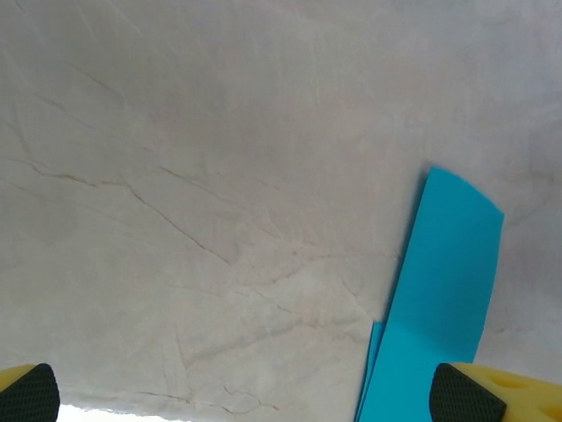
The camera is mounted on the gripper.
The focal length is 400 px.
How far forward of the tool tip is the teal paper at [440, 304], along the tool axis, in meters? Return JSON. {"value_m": 0.147}
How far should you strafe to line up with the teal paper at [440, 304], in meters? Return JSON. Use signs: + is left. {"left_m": -0.133}
